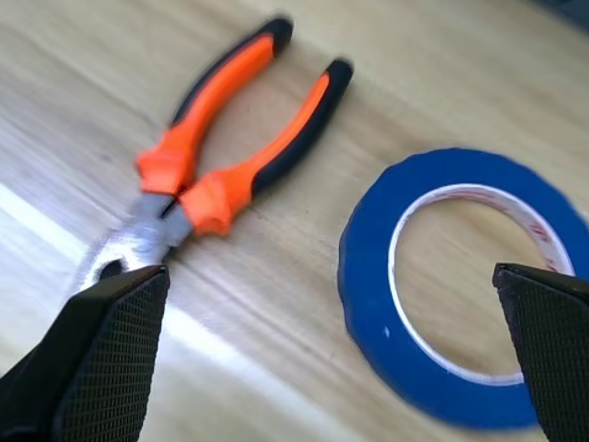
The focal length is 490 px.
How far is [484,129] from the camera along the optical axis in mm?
239

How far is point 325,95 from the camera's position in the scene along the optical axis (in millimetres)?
213

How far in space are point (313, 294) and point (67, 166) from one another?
11.2 centimetres

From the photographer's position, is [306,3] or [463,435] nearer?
[463,435]

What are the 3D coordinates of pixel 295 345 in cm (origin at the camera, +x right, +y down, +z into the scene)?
(0.0, 4.8, 18.5)

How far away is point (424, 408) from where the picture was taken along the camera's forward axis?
0.590ft

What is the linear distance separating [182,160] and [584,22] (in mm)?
224

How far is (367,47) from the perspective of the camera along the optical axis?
24.4cm

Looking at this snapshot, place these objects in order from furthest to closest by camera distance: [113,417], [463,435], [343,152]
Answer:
[343,152] → [463,435] → [113,417]

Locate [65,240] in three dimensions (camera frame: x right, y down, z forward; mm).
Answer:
(-87, 8, 183)

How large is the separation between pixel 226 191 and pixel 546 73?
188 millimetres

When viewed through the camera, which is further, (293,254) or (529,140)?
(529,140)

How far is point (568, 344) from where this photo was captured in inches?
3.02

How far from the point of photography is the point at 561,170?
0.782 feet

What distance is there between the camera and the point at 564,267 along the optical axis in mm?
212

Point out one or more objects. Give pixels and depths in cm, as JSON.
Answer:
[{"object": "pliers", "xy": [213, 197], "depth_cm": 18.2}, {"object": "tape", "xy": [371, 297], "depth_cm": 18.9}]

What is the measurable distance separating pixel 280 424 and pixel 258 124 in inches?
4.89

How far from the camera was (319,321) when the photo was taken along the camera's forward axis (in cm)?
19.0
